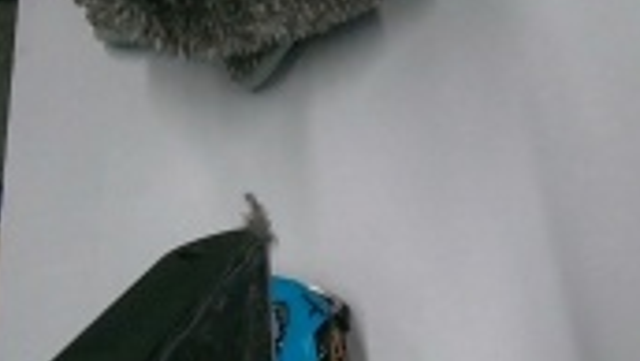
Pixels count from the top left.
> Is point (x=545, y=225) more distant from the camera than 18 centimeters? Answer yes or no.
Yes.
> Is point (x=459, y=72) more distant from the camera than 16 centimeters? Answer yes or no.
Yes.
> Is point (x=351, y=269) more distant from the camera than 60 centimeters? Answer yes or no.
No.
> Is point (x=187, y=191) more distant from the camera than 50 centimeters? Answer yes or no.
No.
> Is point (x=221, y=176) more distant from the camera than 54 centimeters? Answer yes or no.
No.
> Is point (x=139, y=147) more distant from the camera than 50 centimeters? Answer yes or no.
No.
